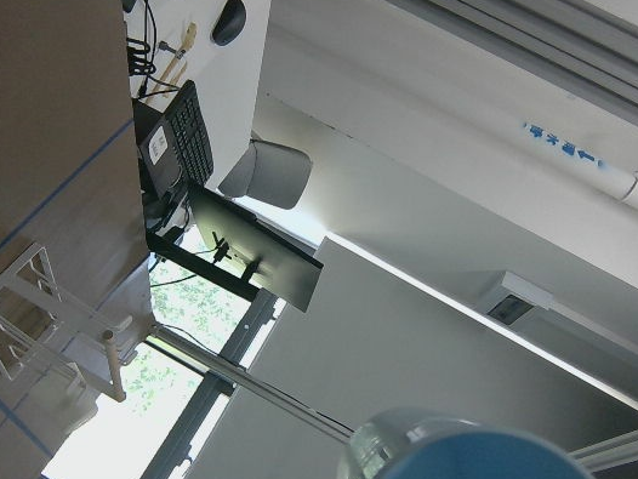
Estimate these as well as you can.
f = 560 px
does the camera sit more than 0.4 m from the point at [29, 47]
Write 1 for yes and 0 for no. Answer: 1
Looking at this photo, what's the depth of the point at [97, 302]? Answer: Somewhere near 1.07 m.
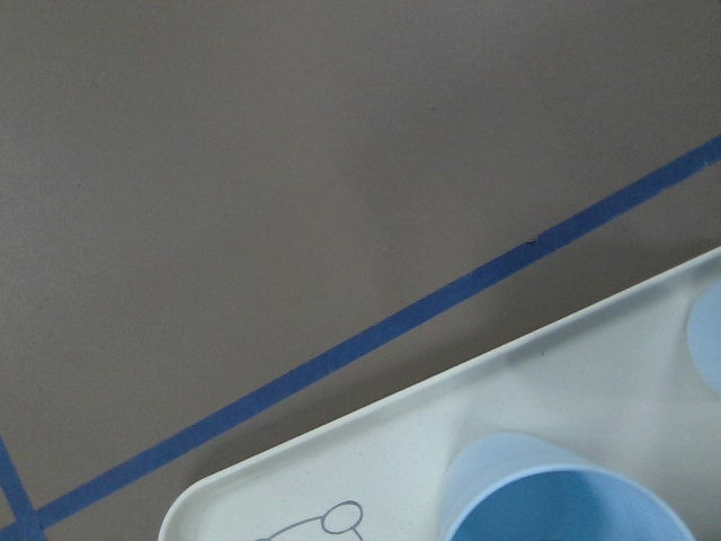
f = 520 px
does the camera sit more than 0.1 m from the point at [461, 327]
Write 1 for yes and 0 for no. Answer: 1
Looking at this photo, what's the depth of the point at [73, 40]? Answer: Somewhere near 0.26 m.
